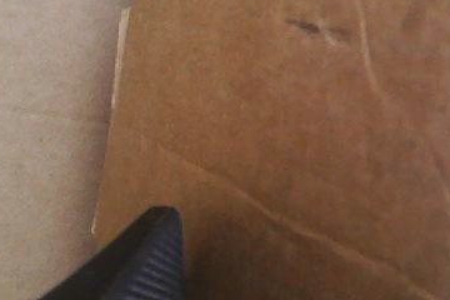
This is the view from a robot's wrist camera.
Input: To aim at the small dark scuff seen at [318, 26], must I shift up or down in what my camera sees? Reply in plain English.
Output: Up, in its own frame.
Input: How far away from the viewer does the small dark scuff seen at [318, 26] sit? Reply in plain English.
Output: I'd say 104 mm.
